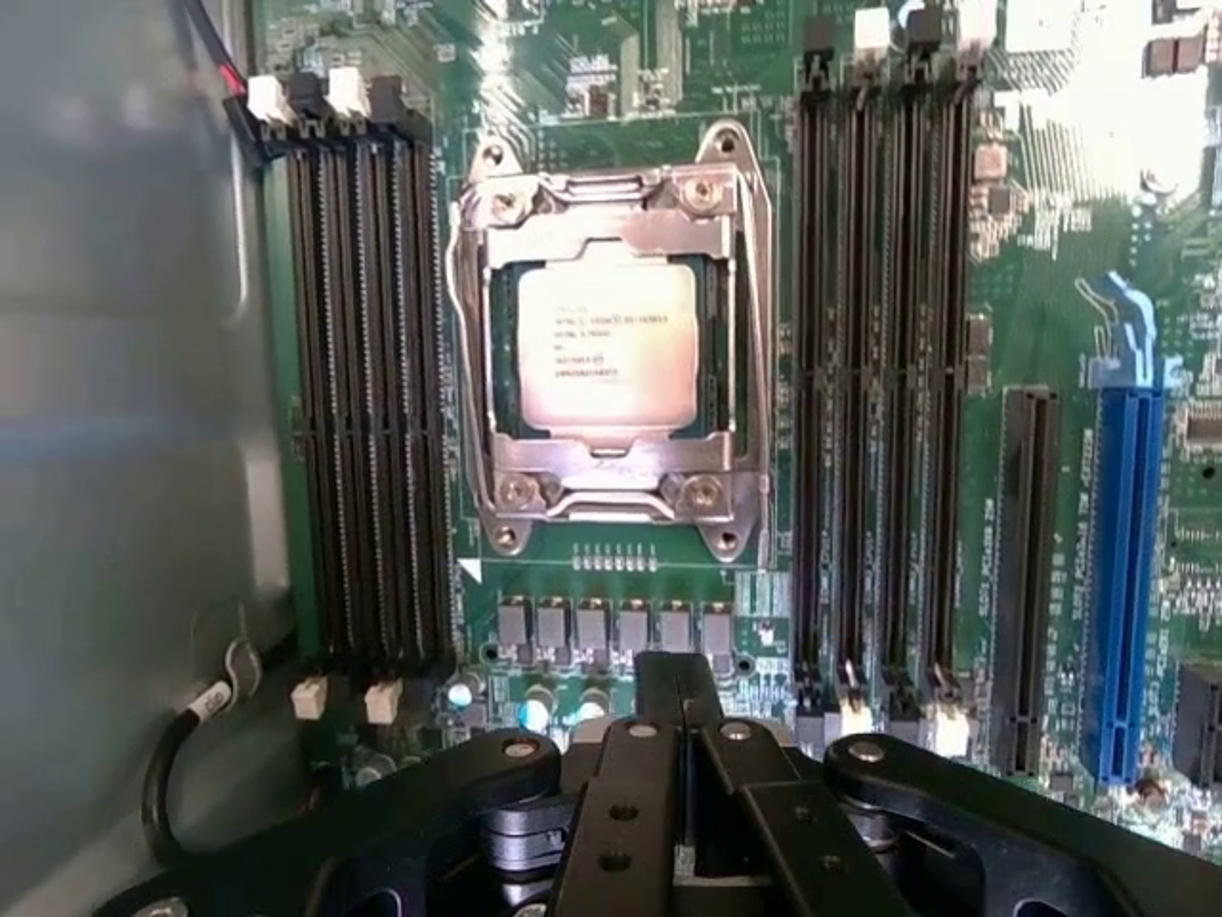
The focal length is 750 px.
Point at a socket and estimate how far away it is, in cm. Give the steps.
Pixel: (737, 287)
Opposite edges: (459, 341), (774, 341)
Size in pixels = 774 - 459 = 315 px
True size ≈ 7.7 cm
Distance = focal length × true size / size in pixels = 750 × 7.7 / 315 = 18.3 cm
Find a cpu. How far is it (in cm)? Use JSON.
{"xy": [608, 344], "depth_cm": 17.6}
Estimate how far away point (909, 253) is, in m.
0.167
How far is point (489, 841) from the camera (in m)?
0.098
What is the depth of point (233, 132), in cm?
18.6
